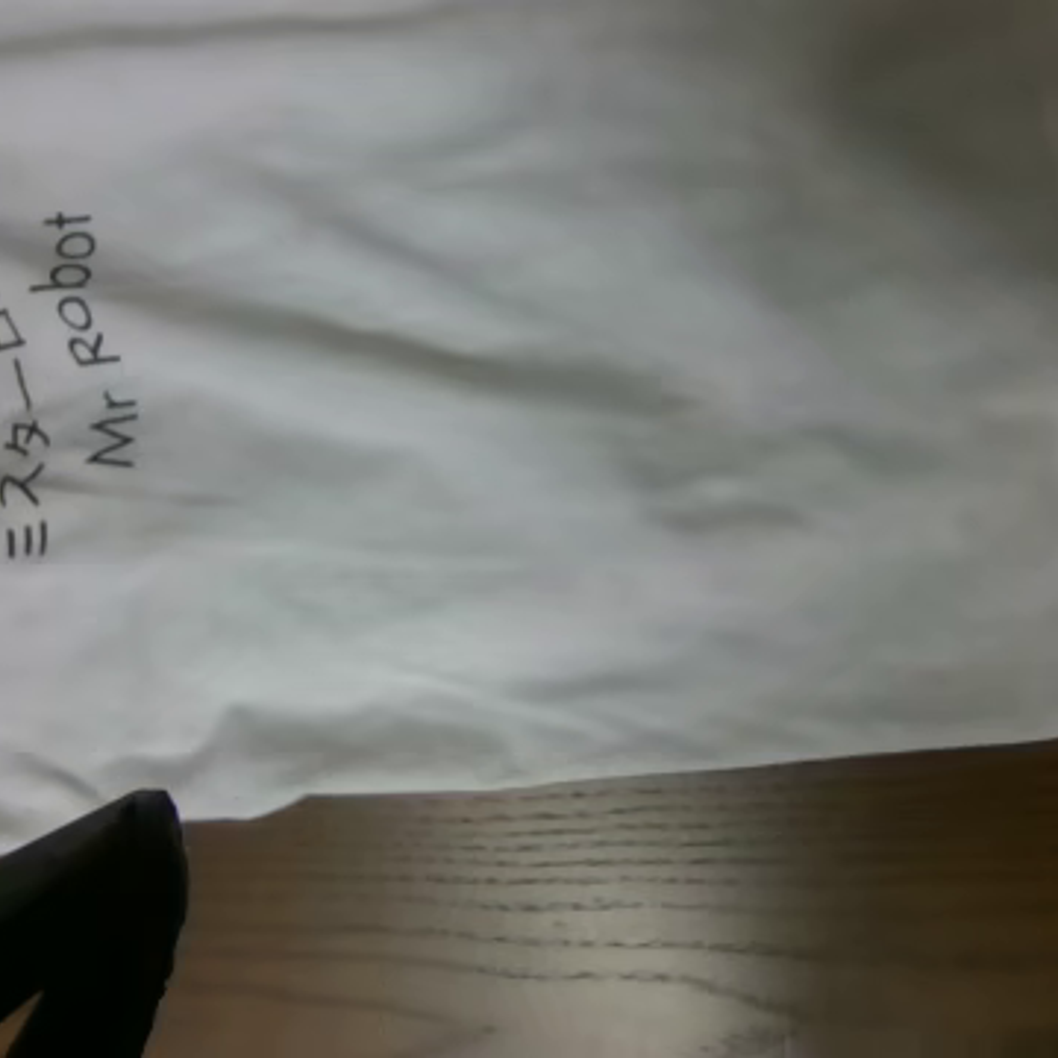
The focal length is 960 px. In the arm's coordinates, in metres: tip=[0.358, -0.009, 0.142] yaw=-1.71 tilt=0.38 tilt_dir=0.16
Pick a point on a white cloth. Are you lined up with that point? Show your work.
White cloth: at (677, 327)
Spot straight below the gripper: (724, 620)
Offset right in the picture ≈ -0.013 m
Offset up in the picture ≈ 0.075 m
Picture right, in the arm's axes = (cos(yaw), sin(yaw)) = (cos(-1.71), sin(-1.71)) = (-0.139, -0.990)
Picture up, in the arm's axes = (-sin(yaw), cos(yaw)) = (0.990, -0.139)
Move = offset right × picture right + offset up × picture up = -0.013 × (-0.139, -0.990) + 0.075 × (0.990, -0.139) = (0.076, 0.002) m
Goal = tip + move = (0.358, -0.009) + (0.076, 0.002) = (0.434, -0.007) m
Distance to move = √(0.076² + 0.002²) = 0.076 m
Lined up (within 0.02 m)? 0.076 ≥ 0.02, so no
